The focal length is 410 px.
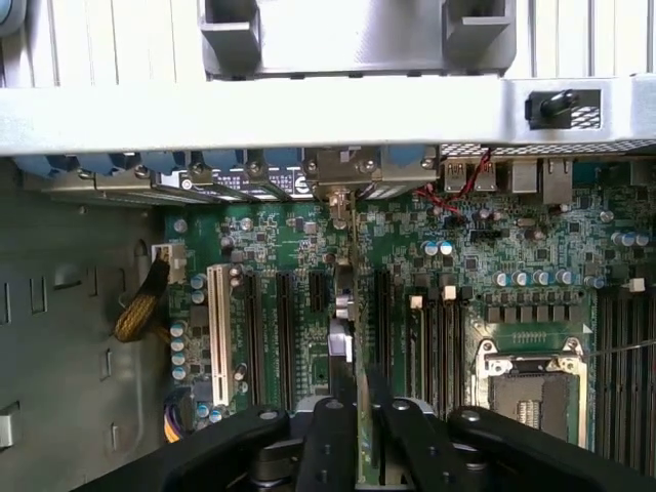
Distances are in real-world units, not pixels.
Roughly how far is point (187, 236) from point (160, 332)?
6.2 cm

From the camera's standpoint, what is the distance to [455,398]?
0.850 feet

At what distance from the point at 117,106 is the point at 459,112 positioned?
86 mm

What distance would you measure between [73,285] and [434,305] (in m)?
0.192

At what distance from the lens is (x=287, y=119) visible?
0.101m

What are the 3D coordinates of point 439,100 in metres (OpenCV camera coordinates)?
(0.028, -0.038, 0.102)

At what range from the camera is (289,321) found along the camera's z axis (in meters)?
0.255

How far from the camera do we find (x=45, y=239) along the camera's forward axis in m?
0.158

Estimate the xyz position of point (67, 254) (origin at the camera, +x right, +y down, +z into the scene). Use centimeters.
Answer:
(-11.1, 0.2, 17.1)

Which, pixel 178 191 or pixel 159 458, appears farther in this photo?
pixel 178 191

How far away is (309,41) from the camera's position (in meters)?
0.260

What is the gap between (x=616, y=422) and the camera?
0.262m

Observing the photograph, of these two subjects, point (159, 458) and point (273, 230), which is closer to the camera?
point (159, 458)

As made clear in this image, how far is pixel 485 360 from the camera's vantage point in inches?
10.15

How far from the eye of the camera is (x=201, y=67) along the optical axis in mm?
264

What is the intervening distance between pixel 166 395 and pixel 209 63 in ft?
0.705

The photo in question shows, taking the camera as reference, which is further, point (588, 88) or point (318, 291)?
point (318, 291)
